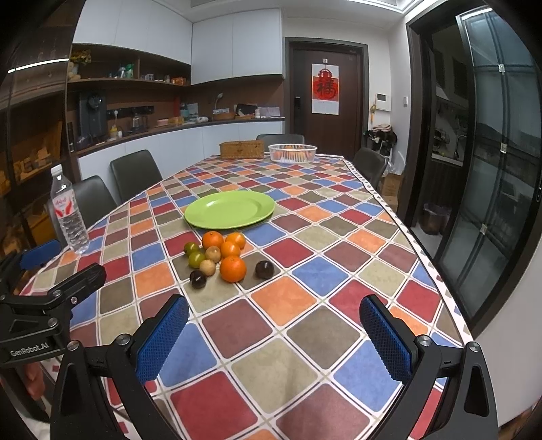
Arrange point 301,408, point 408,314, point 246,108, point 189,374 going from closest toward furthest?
point 301,408
point 189,374
point 408,314
point 246,108

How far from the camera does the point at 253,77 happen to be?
1.76 m

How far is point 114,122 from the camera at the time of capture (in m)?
1.19

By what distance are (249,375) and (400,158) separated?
2273 millimetres

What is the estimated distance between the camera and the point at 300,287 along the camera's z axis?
0.29 m

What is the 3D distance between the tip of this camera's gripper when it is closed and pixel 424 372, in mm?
99

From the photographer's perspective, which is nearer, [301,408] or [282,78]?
[301,408]

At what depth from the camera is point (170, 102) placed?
1902 mm

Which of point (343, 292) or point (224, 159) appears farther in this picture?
point (224, 159)

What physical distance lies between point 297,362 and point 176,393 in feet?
0.44

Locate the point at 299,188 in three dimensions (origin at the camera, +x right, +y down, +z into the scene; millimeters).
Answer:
(84, -148, 670)

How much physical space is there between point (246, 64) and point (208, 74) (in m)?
0.43

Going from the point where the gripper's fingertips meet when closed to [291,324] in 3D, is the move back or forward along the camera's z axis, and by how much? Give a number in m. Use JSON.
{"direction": "forward", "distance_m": 0.109}

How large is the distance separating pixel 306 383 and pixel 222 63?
8.220 feet

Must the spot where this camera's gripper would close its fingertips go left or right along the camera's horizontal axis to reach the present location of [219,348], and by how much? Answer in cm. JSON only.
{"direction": "left", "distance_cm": 6.3}

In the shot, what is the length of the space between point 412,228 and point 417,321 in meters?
2.13

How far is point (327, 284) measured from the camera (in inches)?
11.72

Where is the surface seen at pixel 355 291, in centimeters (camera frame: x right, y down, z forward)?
(11.8, 8.5, 28.1)

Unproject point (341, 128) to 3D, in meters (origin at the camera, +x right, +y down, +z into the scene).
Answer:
(0.836, -1.312, 2.279)

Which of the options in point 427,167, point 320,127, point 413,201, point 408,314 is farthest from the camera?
point 320,127

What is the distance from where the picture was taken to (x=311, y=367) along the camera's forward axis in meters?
0.19

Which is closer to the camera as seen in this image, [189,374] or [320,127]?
[189,374]

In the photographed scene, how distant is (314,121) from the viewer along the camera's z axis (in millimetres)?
2288

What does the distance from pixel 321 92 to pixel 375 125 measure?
0.76 metres

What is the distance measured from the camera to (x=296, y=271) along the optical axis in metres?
0.32

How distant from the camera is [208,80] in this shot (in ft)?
5.70

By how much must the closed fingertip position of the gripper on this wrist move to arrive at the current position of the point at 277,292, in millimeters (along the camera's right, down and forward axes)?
(4, 46, 156)
